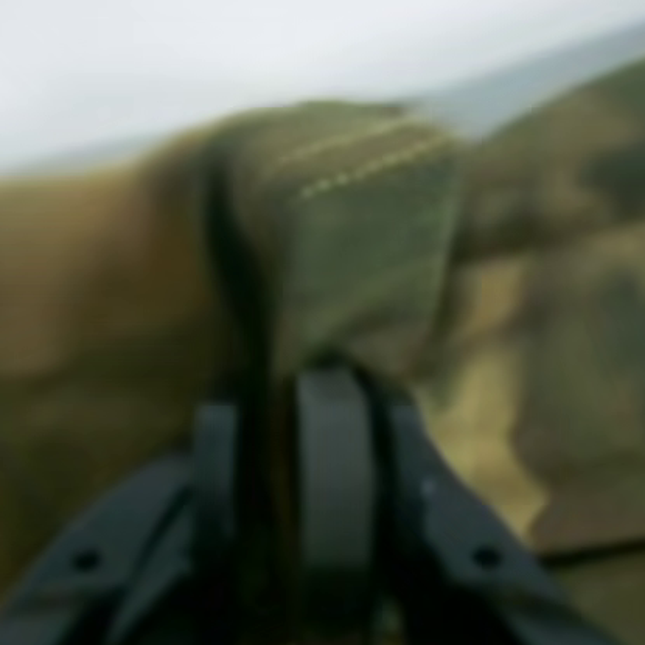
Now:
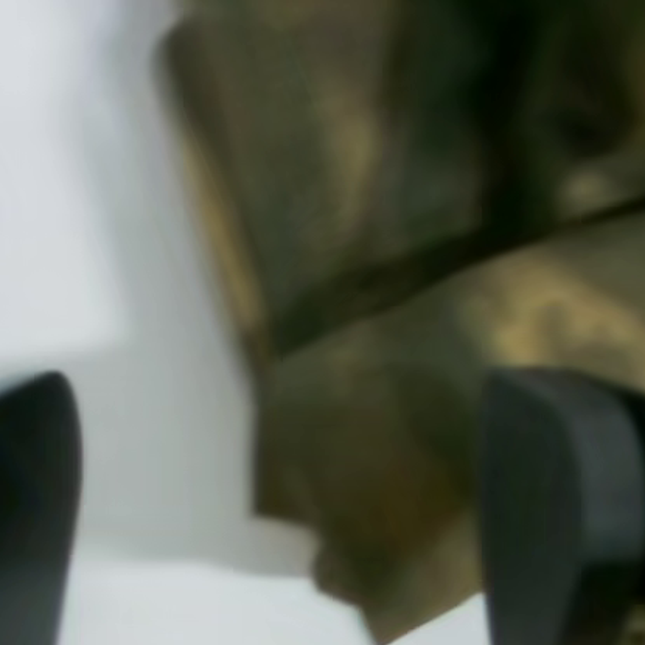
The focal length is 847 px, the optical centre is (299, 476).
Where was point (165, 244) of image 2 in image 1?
out of view
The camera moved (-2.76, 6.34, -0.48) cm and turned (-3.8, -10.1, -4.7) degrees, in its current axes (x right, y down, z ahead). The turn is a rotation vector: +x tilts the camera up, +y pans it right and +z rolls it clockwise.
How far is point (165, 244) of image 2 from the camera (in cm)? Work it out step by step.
Match in image 1: out of view, so can't triangulate
Estimated depth: about 19.5 cm
